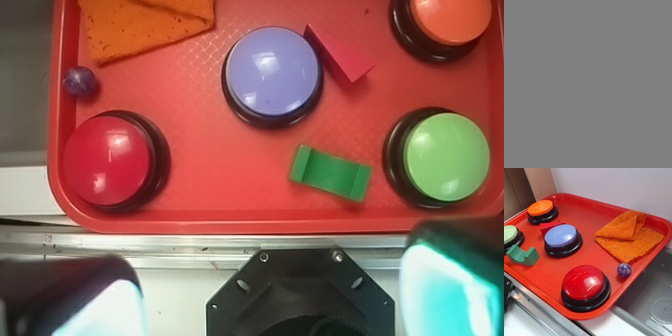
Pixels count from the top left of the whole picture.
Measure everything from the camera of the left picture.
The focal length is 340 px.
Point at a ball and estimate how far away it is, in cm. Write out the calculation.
Position in the image: (81, 82)
Endpoints: (77, 97), (86, 67)
Span in the image = √((86 − 77)² + (97 − 67)²) = 31 px
True span ≈ 2.7 cm
Depth = focal length × true span ÷ span in the image = 340 × 2.7 ÷ 31 = 29.6 cm
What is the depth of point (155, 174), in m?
0.274
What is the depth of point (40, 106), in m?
0.361
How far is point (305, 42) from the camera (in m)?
0.268
